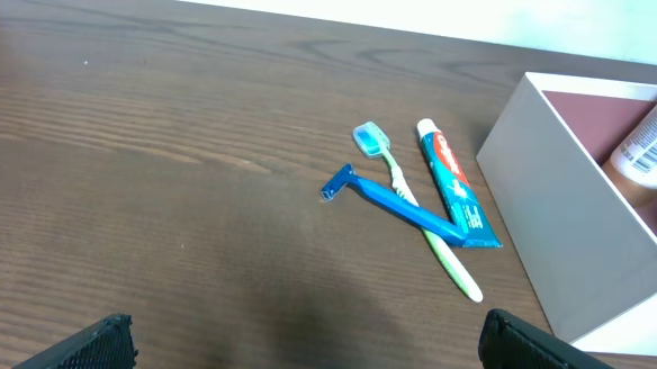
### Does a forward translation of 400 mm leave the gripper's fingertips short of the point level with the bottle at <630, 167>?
no

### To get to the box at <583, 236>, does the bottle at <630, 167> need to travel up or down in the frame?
down

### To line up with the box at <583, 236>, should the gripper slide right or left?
right

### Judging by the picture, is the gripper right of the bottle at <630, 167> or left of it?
left

